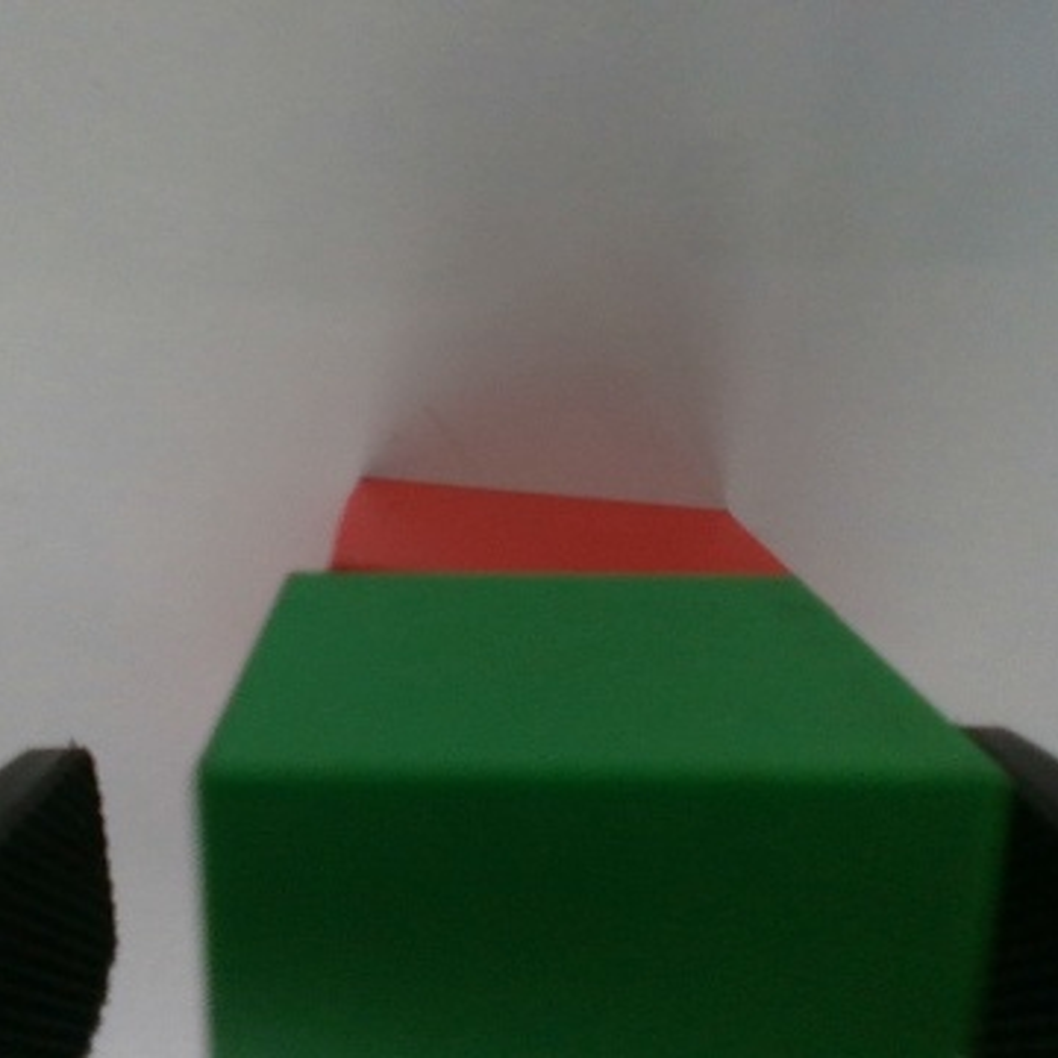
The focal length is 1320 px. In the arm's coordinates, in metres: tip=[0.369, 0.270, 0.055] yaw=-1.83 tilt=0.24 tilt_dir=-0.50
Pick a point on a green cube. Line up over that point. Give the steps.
Green cube: at (598, 794)
Where the gripper would land: (526, 894)
Gap right in the picture ≈ 0.001 m
Gap up in the picture ≈ 0.018 m
Picture right, in the arm's axes = (cos(yaw), sin(yaw)) = (cos(-1.83), sin(-1.83)) = (-0.256, -0.967)
Picture up, in the arm's axes = (-sin(yaw), cos(yaw)) = (0.967, -0.256)
Move = gap right × picture right + gap up × picture up = 0.001 × (-0.256, -0.967) + 0.018 × (0.967, -0.256) = (0.017, -0.006) m
Target = tip + move = (0.369, 0.270) + (0.017, -0.006) = (0.386, 0.264) m
Distance to move = √(0.017² + (-0.006)²) = 0.018 m
Lined up before moving (within 0.02 m)? 0.018 < 0.02, so yes
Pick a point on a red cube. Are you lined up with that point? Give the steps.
Red cube: at (536, 530)
Where the gripper would land: (526, 894)
Gap right in the picture ≈ 0.006 m
Gap up in the picture ≈ 0.028 m
Picture right, in the arm's axes = (cos(yaw), sin(yaw)) = (cos(-1.83), sin(-1.83)) = (-0.256, -0.967)
Picture up, in the arm's axes = (-sin(yaw), cos(yaw)) = (0.967, -0.256)
Move = gap right × picture right + gap up × picture up = 0.006 × (-0.256, -0.967) + 0.028 × (0.967, -0.256) = (0.026, -0.013) m
Target = tip + move = (0.369, 0.270) + (0.026, -0.013) = (0.395, 0.257) m
Distance to move = √(0.026² + (-0.013)²) = 0.029 m
Lined up (within 0.02 m)? 0.029 ≥ 0.02, so no
